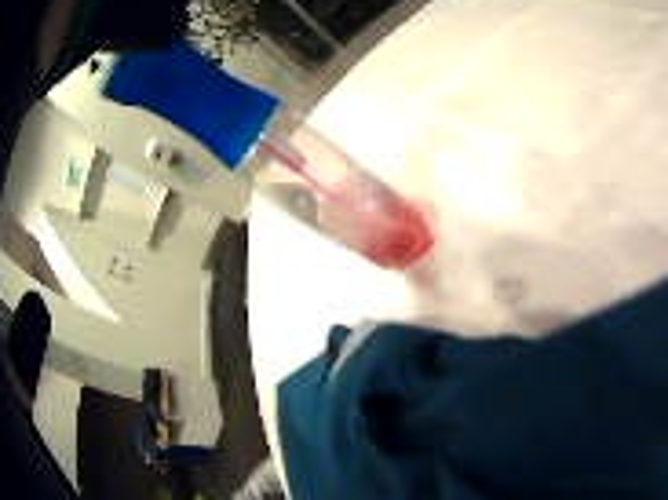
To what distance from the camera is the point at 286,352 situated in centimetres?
30.8

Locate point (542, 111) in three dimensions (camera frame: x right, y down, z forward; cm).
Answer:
(15.8, -11.6, 18.1)

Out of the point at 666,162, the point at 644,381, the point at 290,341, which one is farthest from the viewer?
the point at 290,341

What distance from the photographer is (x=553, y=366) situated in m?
0.095

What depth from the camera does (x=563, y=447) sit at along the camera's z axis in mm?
76

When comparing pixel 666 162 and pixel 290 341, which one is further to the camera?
pixel 290 341

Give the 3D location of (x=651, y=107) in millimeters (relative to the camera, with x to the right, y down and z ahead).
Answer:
(206, -105, 104)

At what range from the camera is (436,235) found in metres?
0.210

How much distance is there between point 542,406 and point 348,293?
0.189 m

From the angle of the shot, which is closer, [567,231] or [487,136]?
[567,231]

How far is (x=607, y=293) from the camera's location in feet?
0.335

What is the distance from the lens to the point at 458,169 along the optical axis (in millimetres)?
226

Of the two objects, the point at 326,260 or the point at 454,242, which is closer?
the point at 454,242

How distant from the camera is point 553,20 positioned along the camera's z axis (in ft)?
0.705

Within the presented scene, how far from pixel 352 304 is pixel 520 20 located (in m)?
0.411

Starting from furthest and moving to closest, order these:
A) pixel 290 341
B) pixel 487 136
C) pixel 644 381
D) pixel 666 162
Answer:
pixel 290 341 → pixel 487 136 → pixel 666 162 → pixel 644 381

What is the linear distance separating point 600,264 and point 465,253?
8.9 cm

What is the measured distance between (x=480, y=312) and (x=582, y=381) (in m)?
0.081

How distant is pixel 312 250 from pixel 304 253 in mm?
14

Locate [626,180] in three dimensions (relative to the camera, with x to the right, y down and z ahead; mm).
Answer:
(165, -43, 111)

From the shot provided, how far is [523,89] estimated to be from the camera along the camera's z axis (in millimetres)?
206

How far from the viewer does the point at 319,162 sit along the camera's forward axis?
146 mm

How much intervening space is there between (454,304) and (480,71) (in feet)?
0.877
